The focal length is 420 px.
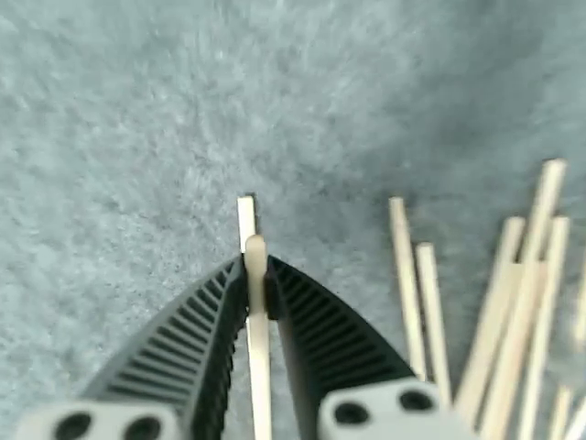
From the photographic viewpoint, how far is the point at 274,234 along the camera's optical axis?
6.36 inches

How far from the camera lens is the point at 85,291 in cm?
17.2

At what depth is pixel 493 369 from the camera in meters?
0.19

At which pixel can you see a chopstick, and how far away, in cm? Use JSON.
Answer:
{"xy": [248, 215], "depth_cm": 15.9}

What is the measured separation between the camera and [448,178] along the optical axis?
158 mm

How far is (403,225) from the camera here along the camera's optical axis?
0.16m

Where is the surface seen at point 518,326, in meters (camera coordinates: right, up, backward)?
(0.100, -0.047, -0.179)

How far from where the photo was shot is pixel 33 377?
0.19m

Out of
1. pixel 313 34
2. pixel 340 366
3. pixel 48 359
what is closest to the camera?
pixel 340 366

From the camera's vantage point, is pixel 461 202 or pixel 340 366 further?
pixel 461 202

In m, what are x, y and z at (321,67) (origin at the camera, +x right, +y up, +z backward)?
(0.012, 0.049, -0.137)

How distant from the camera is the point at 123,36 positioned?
0.14 meters

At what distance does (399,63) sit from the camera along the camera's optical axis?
0.454 ft

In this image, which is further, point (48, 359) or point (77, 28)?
point (48, 359)

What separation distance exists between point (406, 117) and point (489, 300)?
88 mm

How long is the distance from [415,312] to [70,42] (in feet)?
0.53

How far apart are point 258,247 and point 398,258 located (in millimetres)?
65

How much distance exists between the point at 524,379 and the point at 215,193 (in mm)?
164
